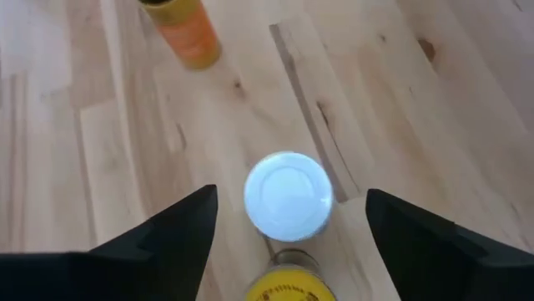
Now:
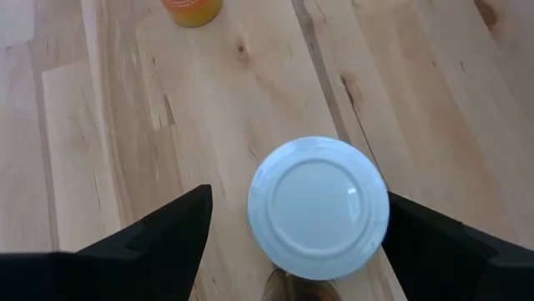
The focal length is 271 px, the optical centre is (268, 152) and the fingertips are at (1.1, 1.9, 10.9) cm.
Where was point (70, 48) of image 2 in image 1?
[102, 90]
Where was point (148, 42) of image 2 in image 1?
[163, 83]
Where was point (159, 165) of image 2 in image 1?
[176, 180]
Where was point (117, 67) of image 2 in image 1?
[139, 104]
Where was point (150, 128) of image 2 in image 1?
[168, 150]
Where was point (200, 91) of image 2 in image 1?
[206, 120]
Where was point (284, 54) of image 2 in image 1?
[273, 88]
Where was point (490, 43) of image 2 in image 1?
[431, 71]
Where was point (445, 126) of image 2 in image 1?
[400, 139]
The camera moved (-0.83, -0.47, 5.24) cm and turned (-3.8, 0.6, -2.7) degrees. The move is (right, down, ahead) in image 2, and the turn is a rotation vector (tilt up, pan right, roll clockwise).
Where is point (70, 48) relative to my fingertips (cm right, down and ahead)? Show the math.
Match in image 1: (102, 90)
Lens distortion: small
Without the rotation = (102, 90) rotated by (3.8, -0.6, 2.7) degrees = (99, 62)
Parallax in x = 99 - 70 = 29 px
Pixels from centre = 99 - 268 = -169 px
Depth = (focal length * move right - pixels from centre * move ahead) / parallax = (271 * (-0.83) - (-169) * 5.24) / 29 = (-224.93 - (-885.56)) / 29 = 660.63 / 29 = 22.8 cm
Right of the camera: about -16.9 cm
Down from the camera: about -8.9 cm
Offset = (right, down, depth) - fingertips = (-16.9, -8.9, 22.8) - (1.1, 1.9, 10.9) = (-18.0, -10.8, 11.9) cm
Between the fingers? no
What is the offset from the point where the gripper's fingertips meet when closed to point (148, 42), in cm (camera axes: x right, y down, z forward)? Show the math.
Match in image 1: (163, 83)
Lens distortion: small
Without the rotation = (163, 83) rotated by (3.8, -0.6, 2.7) degrees = (161, 58)
Parallax in y = 58 - 42 = 16 px
Pixels from centre = 58 - 152 = -94 px
Depth = (focal length * move down - pixels from centre * move ahead) / parallax = (271 * (-0.47) - (-94) * 5.24) / 16 = (-127.37 - (-492.56)) / 16 = 365.19 / 16 = 22.8 cm
Right of the camera = (x - centre x) * depth / focal length = (148 - 268) * 22.8 / 271 = -10.1 cm
Down from the camera = (y - centre y) * depth / focal length = (42 - 152) * 22.8 / 271 = -9.3 cm
Offset = (right, down, depth) - fingertips = (-10.1, -9.3, 22.8) - (1.1, 1.9, 10.9) = (-11.2, -11.2, 11.9) cm
Between the fingers? no
